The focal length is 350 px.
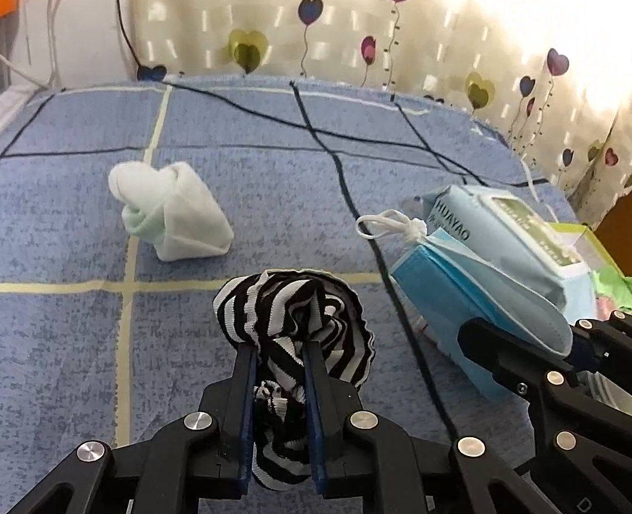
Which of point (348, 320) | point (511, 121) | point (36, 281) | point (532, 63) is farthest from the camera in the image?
point (511, 121)

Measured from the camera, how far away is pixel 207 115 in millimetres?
350

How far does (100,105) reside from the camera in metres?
0.322

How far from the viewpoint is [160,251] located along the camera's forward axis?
0.184 metres

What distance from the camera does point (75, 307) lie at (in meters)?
0.162

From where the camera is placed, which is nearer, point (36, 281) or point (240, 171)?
point (36, 281)

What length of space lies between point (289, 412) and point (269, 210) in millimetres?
183

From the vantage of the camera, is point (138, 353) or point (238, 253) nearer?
point (138, 353)

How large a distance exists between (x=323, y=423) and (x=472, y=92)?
719mm

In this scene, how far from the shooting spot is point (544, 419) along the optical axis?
0.085 meters

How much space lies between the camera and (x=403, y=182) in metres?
0.337

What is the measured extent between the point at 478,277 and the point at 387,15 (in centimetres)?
52.5

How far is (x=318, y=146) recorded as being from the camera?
349 mm

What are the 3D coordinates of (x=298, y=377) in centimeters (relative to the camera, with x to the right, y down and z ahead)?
(-0.5, 3.8, 10.5)

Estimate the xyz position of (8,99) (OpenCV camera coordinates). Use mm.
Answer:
(-453, -246, 333)

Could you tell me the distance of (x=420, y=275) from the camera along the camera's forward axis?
14.9cm

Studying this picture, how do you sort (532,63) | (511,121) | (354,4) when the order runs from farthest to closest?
(511,121) > (532,63) > (354,4)

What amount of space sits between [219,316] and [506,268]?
19.1cm

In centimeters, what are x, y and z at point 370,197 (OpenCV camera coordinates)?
(4.9, -5.3, 30.7)

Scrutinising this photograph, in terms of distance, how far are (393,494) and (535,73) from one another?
737 mm

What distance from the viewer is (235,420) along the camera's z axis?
0.077 m

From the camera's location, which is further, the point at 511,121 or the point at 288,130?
the point at 511,121
